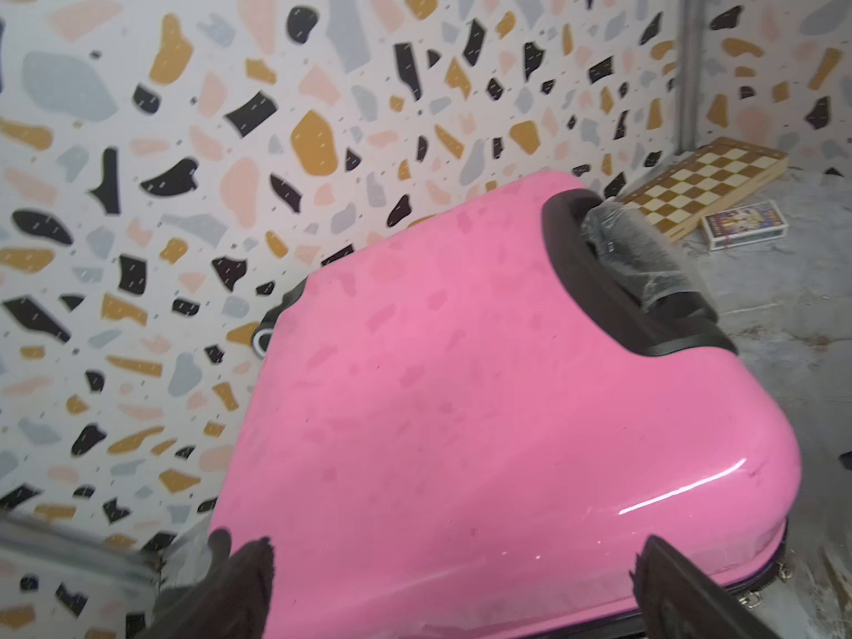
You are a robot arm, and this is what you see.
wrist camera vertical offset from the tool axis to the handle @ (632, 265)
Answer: 0.9cm up
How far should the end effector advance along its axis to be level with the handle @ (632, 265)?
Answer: 21.2cm
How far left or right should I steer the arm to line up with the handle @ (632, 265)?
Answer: 13.3cm to the right
